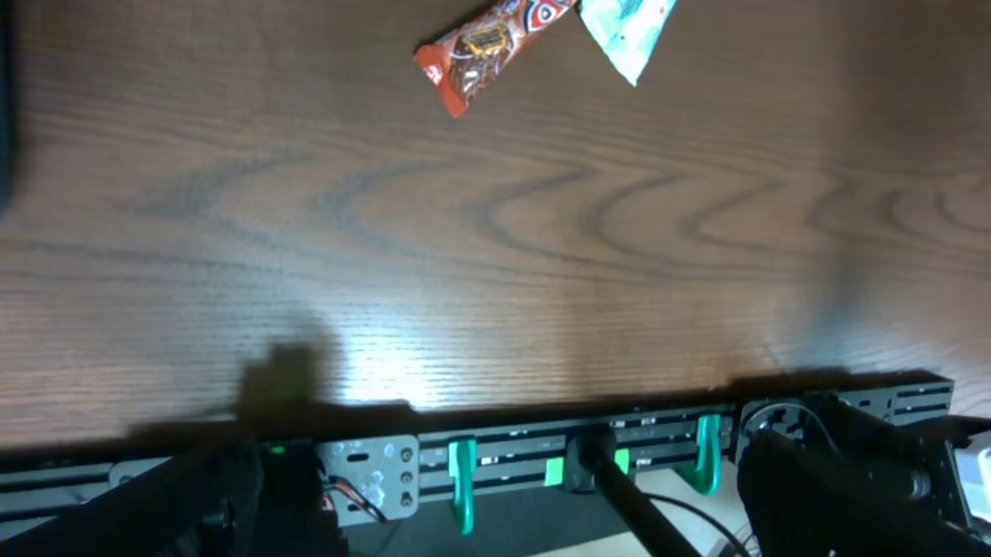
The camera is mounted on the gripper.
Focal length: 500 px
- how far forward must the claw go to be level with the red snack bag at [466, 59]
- 0.310 m along the approach axis.
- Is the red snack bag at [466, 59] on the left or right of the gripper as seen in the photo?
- Pretty sure it's left.
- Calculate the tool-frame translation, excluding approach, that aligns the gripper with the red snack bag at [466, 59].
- It's 0.023 m left and 0.056 m up.
